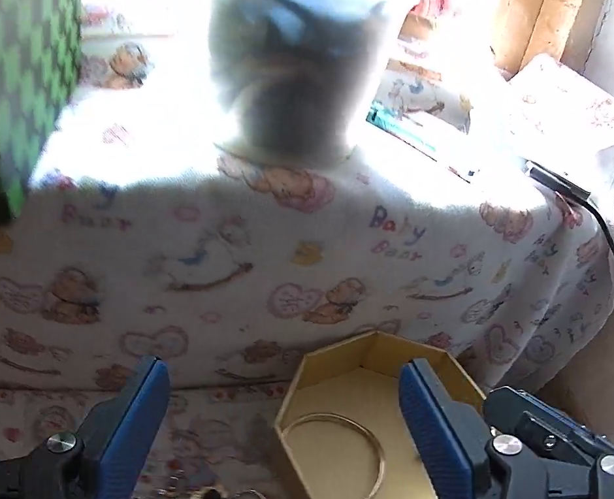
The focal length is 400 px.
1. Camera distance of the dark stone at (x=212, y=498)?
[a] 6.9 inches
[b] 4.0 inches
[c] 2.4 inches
a
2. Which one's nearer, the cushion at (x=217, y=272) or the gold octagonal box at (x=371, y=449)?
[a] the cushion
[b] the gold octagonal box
a
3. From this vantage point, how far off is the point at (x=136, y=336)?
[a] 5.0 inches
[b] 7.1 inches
b
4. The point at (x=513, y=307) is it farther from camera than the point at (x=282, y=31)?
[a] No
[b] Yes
b
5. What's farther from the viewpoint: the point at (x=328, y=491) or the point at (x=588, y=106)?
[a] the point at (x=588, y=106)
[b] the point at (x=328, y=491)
a
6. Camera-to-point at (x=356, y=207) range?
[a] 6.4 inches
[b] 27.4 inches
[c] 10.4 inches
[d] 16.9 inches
a
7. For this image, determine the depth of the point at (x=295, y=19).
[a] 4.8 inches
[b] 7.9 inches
a
